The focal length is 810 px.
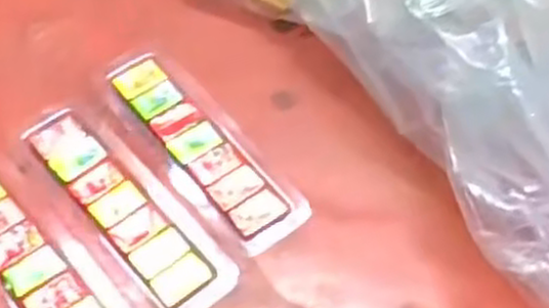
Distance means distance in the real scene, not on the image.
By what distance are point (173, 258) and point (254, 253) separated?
1.55 inches

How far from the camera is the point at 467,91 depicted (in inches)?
15.64

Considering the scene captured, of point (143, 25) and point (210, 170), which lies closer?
point (210, 170)

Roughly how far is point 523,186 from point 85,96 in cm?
23.0

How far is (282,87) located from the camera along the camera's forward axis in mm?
460

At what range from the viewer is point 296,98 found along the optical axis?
454mm

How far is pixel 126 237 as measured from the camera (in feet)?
1.282

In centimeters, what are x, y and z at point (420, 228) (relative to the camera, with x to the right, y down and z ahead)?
(7.3, 3.8, 41.1)

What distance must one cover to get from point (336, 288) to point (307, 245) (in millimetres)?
26

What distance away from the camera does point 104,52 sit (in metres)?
0.462

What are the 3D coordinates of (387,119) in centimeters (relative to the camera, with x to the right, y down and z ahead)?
(6.1, -1.9, 44.0)

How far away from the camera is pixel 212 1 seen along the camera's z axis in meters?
0.484

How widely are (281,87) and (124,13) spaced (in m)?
0.105

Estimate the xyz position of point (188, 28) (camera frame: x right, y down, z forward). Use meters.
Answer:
(-0.050, -0.073, 0.474)

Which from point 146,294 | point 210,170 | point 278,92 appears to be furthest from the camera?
point 278,92

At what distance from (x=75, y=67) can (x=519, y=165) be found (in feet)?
0.800

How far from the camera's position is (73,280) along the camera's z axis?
1.238 ft

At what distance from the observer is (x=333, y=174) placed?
424 millimetres

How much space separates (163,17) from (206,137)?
0.093 metres

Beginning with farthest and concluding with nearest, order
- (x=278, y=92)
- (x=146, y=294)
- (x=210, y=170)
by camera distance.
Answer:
(x=278, y=92) > (x=210, y=170) > (x=146, y=294)

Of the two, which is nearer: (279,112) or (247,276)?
(247,276)

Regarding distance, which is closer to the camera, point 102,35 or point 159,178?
point 159,178

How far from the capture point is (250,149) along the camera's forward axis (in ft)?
1.406
